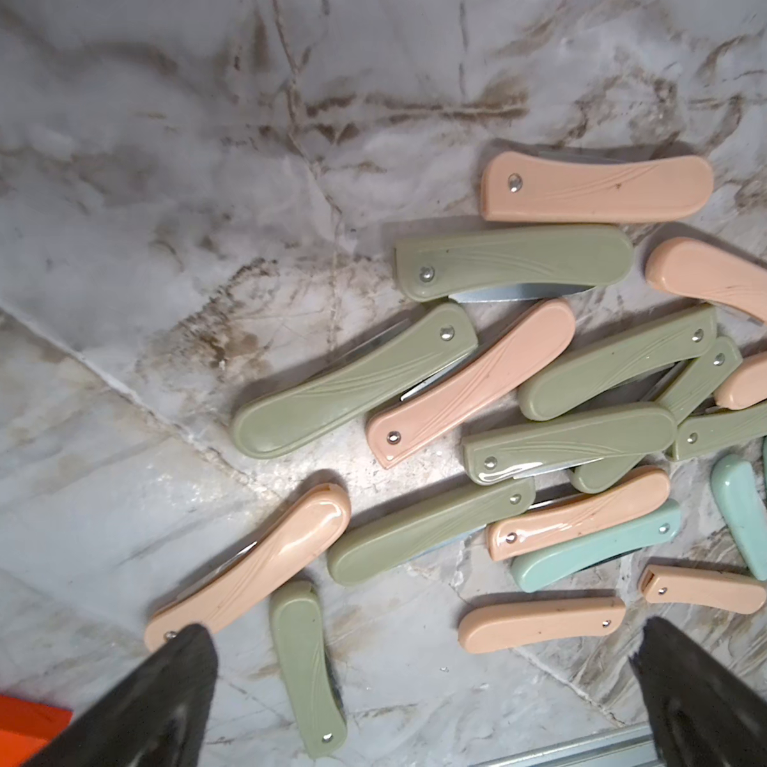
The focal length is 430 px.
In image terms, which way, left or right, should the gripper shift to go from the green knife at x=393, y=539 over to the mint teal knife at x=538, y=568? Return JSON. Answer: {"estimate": "right"}
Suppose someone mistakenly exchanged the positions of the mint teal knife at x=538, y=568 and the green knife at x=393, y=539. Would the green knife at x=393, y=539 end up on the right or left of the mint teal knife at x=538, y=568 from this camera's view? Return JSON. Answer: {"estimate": "right"}
